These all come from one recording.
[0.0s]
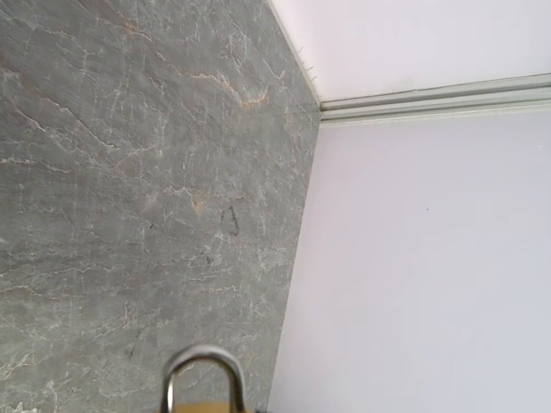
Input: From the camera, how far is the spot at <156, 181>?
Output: approx. 356 mm
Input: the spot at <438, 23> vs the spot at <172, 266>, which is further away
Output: the spot at <438, 23>
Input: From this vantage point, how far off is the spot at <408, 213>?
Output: approx. 708 mm
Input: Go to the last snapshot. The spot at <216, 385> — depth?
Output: approx. 469 mm
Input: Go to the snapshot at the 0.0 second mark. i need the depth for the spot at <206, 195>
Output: approx. 434 mm
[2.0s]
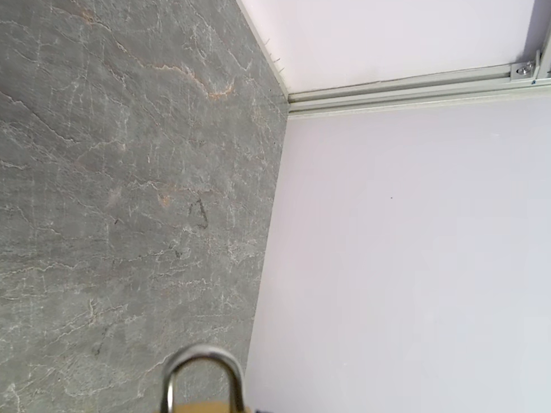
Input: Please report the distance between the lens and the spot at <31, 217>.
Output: approx. 254 mm
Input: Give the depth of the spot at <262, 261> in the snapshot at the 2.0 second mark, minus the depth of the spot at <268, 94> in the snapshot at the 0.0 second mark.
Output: 111 mm
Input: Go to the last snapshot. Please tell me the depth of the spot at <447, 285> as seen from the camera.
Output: approx. 643 mm
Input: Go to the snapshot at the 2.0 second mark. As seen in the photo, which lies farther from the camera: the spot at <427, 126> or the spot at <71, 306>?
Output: the spot at <427, 126>
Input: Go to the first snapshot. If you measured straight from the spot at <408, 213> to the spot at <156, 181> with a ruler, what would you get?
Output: approx. 485 mm
